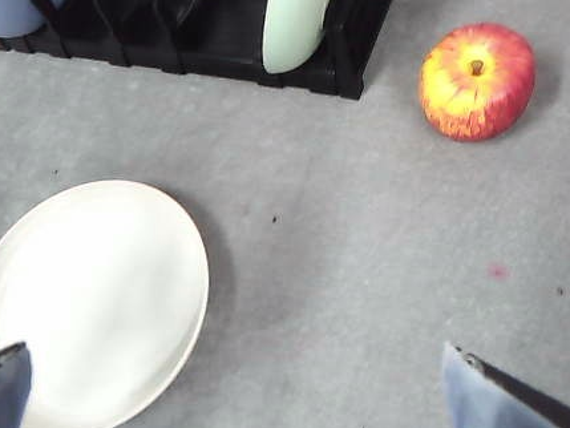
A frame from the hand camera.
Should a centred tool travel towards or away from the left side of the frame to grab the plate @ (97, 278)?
towards
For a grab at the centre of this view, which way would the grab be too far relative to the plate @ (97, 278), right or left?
right
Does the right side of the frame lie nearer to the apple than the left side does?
yes
